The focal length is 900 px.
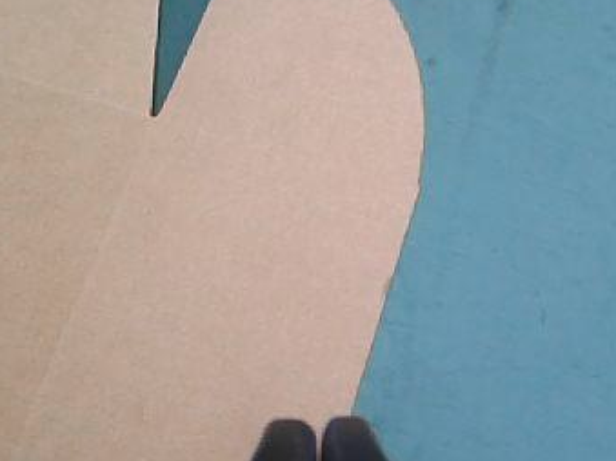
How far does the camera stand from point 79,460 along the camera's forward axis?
277 mm

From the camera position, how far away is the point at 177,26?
34.3 centimetres

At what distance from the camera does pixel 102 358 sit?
0.290 metres

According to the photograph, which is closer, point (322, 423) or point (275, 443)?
point (275, 443)

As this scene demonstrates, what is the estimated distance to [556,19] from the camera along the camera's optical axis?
1.125 ft

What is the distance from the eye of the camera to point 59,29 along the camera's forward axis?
337mm

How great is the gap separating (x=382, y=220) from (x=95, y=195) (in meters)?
0.101

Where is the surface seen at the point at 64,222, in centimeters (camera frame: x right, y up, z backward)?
(-8.3, 0.3, -30.8)

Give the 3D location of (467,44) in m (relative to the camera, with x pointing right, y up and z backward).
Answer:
(0.060, 0.070, -0.340)

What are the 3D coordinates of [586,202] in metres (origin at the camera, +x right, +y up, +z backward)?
(0.098, 0.010, -0.318)

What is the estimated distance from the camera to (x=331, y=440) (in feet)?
0.364

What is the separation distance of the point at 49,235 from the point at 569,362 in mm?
180

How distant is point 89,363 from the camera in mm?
289

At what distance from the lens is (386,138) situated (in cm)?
32.7

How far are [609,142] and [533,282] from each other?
61mm

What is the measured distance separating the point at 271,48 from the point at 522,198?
108 mm

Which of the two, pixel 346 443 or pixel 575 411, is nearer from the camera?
pixel 346 443

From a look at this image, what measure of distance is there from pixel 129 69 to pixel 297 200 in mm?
80

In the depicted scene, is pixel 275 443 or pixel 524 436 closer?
pixel 275 443

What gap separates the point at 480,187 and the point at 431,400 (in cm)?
7.8

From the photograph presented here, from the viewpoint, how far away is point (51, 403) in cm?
28.3
